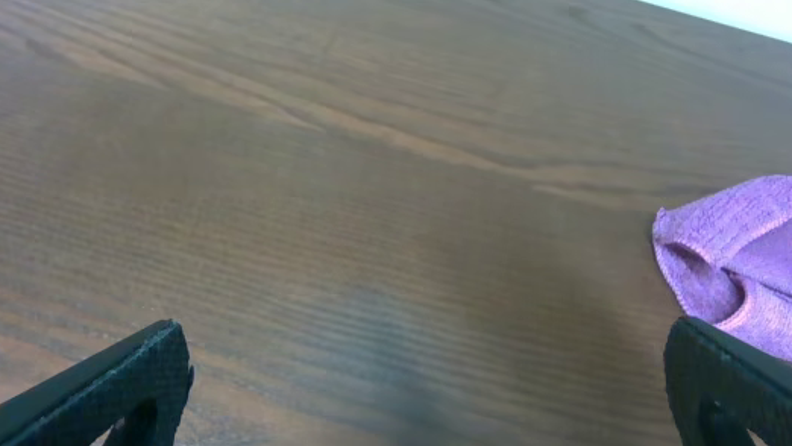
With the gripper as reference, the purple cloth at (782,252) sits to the right.
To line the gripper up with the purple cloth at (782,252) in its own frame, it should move 8 in right and 3 in down.
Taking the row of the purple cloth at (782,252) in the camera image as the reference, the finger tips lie below it.
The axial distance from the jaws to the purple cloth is 7 in.
